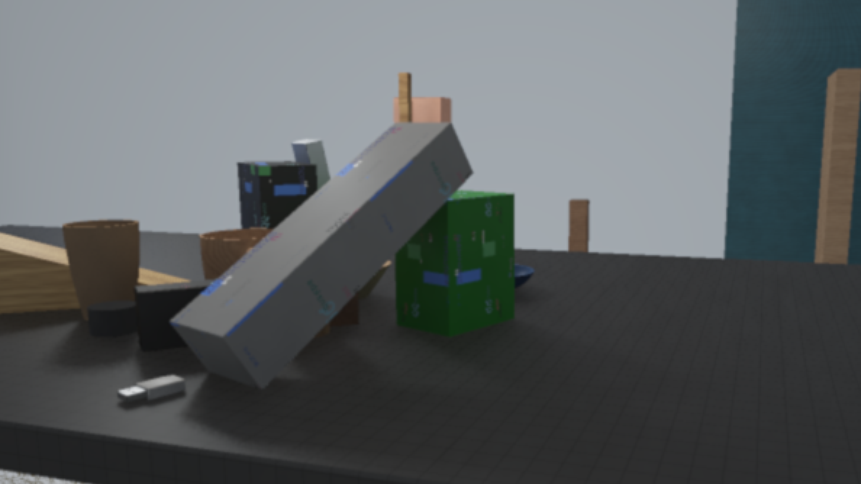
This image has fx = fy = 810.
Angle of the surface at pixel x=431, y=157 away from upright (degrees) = 0
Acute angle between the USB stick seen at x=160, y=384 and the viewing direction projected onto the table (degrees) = 45
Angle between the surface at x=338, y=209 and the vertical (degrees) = 58
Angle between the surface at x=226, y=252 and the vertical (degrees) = 1
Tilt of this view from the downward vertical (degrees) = 82
